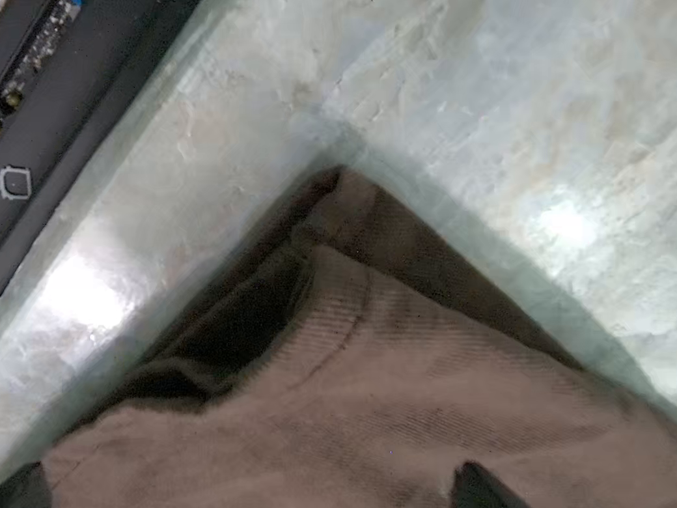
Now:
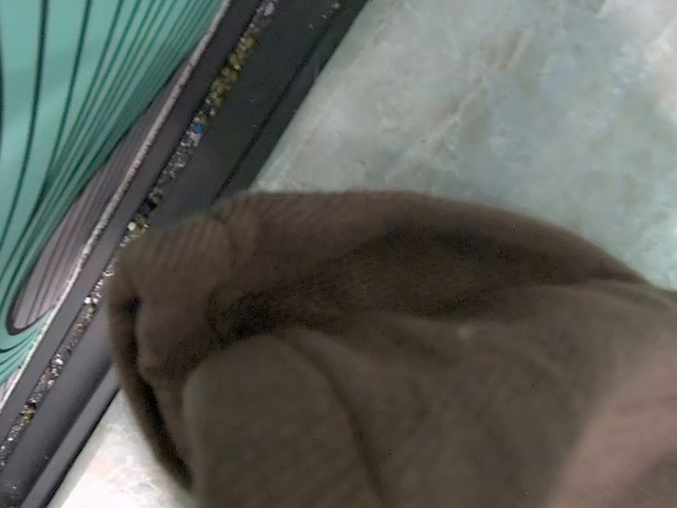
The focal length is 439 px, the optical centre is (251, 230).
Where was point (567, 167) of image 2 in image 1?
[556, 84]
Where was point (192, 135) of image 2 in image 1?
[67, 8]
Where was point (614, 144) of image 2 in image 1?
[611, 60]
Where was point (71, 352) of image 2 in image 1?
out of view
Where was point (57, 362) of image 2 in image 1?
out of view
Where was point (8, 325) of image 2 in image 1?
out of view
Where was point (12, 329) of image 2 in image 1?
out of view
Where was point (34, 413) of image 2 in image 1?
out of view
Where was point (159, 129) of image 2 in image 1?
out of view
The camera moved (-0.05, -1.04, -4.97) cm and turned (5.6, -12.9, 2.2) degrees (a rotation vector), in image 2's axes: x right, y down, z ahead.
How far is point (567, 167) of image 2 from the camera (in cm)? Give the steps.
Same point in image 1: (556, 84)
Lens distortion: small, but non-square pixels can throw off triangulation
Depth by eye ≈ 15.5 cm
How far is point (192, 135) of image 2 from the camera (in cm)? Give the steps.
Same point in image 1: (67, 8)
Lens distortion: small, but non-square pixels can throw off triangulation
Depth by eye ≈ 21.6 cm
